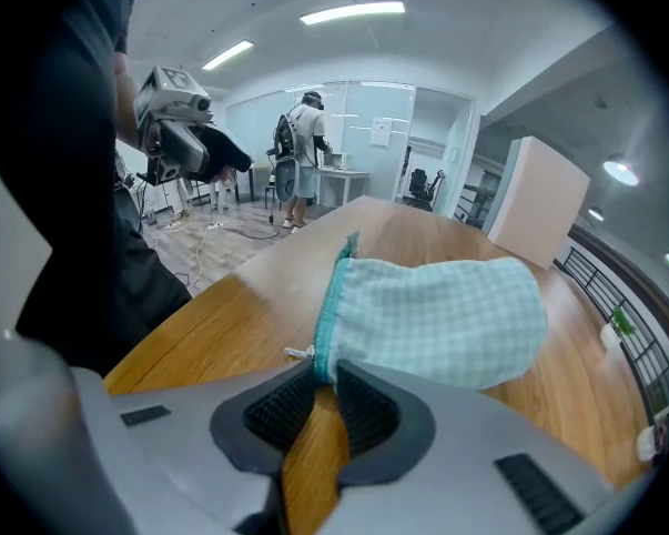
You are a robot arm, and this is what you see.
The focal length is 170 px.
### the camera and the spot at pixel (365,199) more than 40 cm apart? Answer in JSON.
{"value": true}

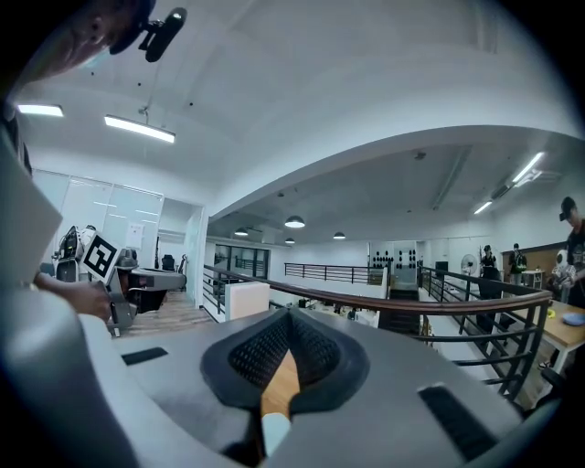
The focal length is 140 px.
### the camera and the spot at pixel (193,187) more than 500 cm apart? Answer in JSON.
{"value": false}

